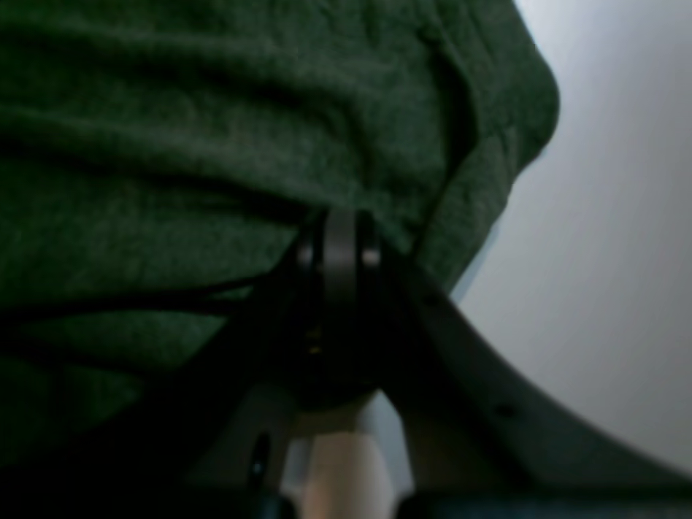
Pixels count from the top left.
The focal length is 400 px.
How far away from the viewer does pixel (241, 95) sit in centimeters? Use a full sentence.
As far as I can tell, pixel (241, 95) is 12.0 centimetres from the camera.
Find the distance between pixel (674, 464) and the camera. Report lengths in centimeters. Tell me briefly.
From the lens, pixel (674, 464) is about 13.1 centimetres away.
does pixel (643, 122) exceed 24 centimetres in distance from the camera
Nope.
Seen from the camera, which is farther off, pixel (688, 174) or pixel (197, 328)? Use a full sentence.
As for pixel (688, 174) and pixel (197, 328), the farther away is pixel (688, 174).
